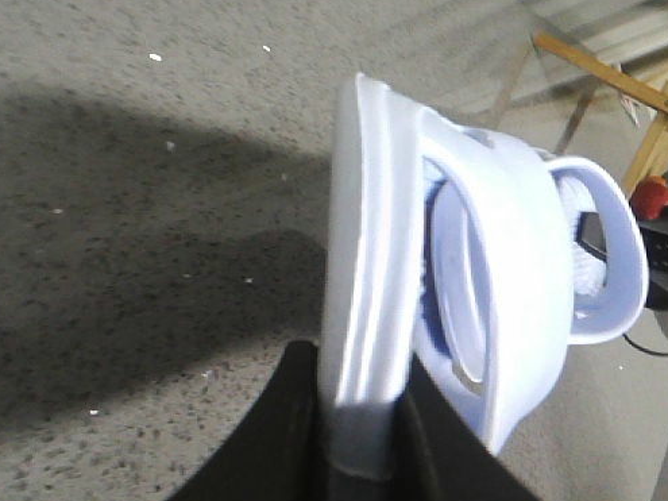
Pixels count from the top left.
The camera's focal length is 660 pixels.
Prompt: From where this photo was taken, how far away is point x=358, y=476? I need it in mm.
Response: I'd say 98 mm.

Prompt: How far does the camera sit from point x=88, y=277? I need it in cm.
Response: Close to 23.5 cm.

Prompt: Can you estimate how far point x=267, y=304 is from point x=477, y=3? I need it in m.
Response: Just about 0.535 m.

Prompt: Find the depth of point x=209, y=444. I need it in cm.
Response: Estimated at 26.3 cm.

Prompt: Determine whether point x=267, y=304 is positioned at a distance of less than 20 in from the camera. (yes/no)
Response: yes

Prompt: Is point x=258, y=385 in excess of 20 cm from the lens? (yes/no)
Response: yes

